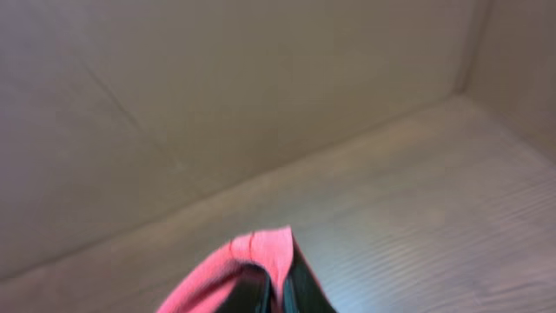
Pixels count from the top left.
- distance from the spot at pixel (144, 17) to the spot at pixel (369, 42) in inches?
- The estimated distance from the spot at pixel (369, 42) to the spot at pixel (144, 17) is 13.9 inches.
- what depth is the spot at pixel (144, 17) at
[inches]
- The depth of the spot at pixel (144, 17) is 14.1 inches.
- how much farther is the spot at pixel (128, 177) compared to the spot at pixel (369, 42)
[inches]
- The distance from the camera to the spot at pixel (128, 177) exceeds that to the spot at pixel (369, 42) by 2.9 inches.
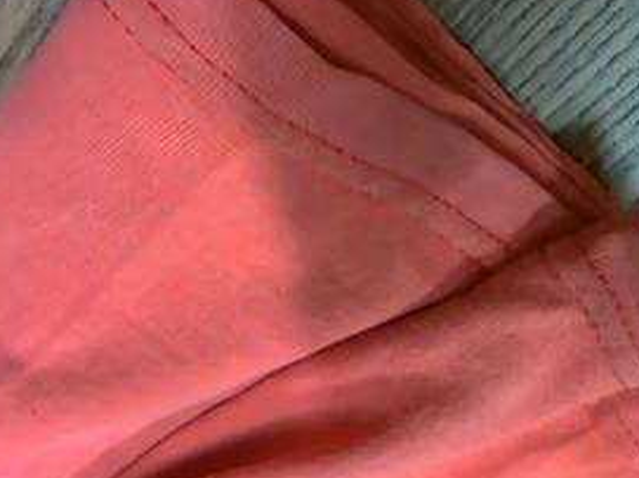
- distance from the spot at pixel (69, 208) to the spot at pixel (336, 76) in inches?
- The estimated distance from the spot at pixel (336, 76) to the spot at pixel (69, 208) is 2.2 inches.
- what depth is the spot at pixel (560, 406) at
[inches]
- The depth of the spot at pixel (560, 406) is 6.0 inches.
- how much farther is the spot at pixel (69, 208) compared to the spot at pixel (336, 76)
[inches]
- The distance from the camera to the spot at pixel (69, 208) exceeds that to the spot at pixel (336, 76) by 0.9 inches.
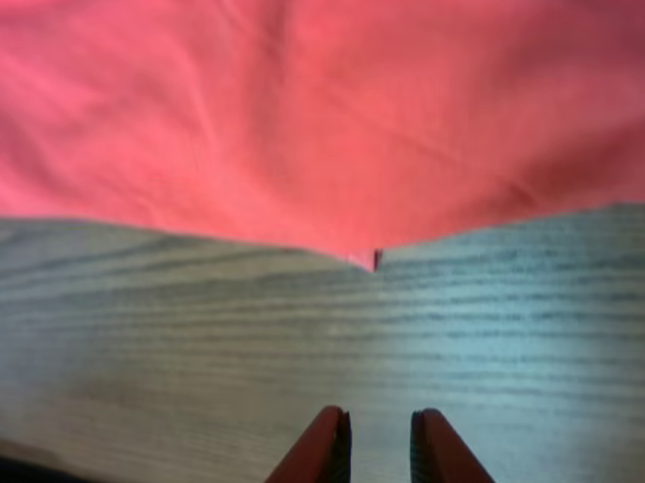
- distance from the spot at pixel (478, 334) to the spot at pixel (470, 110) in inches?
- The estimated distance from the spot at pixel (470, 110) to the spot at pixel (478, 334) is 3.6 inches.
- what depth is the spot at pixel (368, 130) at
[inches]
- The depth of the spot at pixel (368, 130) is 7.2 inches.
- how much farther is the spot at pixel (221, 335) compared to the spot at pixel (542, 460)
[inches]
- The distance from the camera to the spot at pixel (221, 335) exceeds that to the spot at pixel (542, 460) by 2.1 inches.
